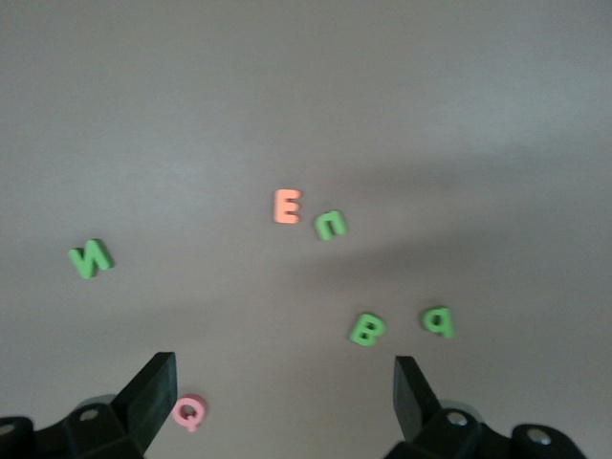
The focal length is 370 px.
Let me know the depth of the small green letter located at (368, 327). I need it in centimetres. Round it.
about 37 cm

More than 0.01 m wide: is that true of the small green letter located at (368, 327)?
yes

